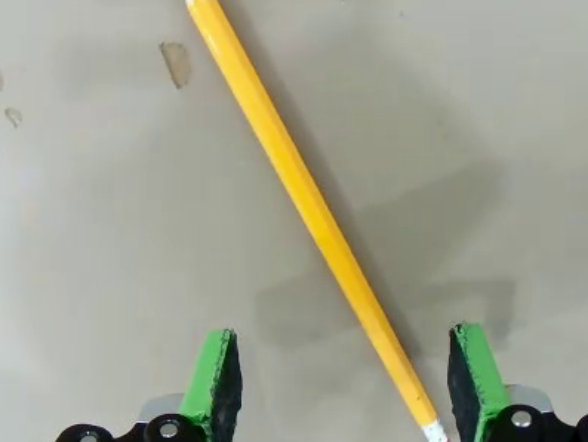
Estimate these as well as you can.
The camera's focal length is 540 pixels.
how far apart the surface at (156, 217) and the surface at (166, 239)
Give it in inches. Looks like 0.3 in.
Say the depth of the surface at (105, 353). Give it in inches. It's about 6.9 in away.
Say whether the surface at (156, 217) is located less than 3 in from the camera that shot this. True or false? false
Compare the depth of the surface at (502, 18) and the surface at (166, 239); which is closer to the camera? Pretty sure it's the surface at (502, 18).
